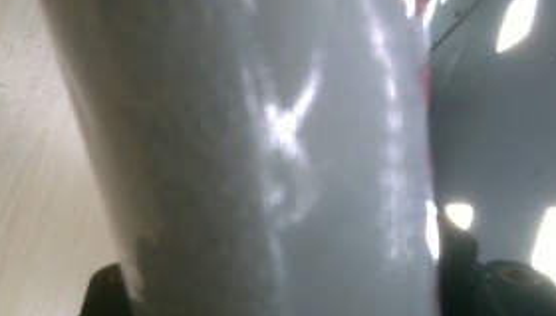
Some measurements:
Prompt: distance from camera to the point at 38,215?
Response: approx. 31.4 centimetres

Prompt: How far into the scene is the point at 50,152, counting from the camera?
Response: approx. 30.5 centimetres

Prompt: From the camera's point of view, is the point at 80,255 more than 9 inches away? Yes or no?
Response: yes

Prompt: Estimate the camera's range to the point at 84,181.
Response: approx. 37.5 centimetres

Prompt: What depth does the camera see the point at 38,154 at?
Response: approx. 29.0 centimetres

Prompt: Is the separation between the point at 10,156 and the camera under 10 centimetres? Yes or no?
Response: no

